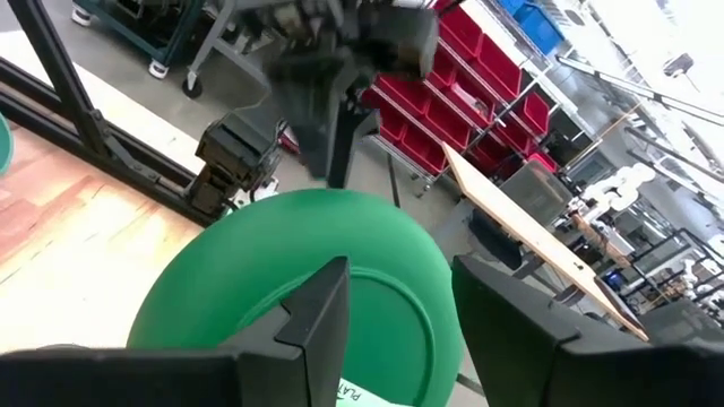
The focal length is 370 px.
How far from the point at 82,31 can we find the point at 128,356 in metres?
2.673

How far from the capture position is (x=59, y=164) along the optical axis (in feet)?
1.414

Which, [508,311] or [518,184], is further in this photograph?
[518,184]

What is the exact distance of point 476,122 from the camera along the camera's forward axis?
3.547 meters

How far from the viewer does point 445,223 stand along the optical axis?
262.8 centimetres

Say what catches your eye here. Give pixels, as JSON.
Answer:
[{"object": "mid green plate", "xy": [296, 243]}]

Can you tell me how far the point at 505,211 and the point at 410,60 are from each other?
2164 millimetres

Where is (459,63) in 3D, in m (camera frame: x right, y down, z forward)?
(0.834, -1.245, 3.211)

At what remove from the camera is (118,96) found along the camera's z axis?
583mm

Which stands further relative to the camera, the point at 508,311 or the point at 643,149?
the point at 643,149

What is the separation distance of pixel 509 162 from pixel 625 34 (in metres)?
1.836

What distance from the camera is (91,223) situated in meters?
0.406

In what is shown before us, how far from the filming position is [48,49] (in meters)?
0.390

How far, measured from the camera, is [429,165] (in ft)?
11.903

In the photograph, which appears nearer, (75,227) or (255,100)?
(75,227)

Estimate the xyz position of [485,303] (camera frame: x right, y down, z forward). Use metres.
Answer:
(0.027, 0.022, 0.082)

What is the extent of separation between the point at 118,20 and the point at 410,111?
2.268 metres

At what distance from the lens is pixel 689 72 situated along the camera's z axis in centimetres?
387.6
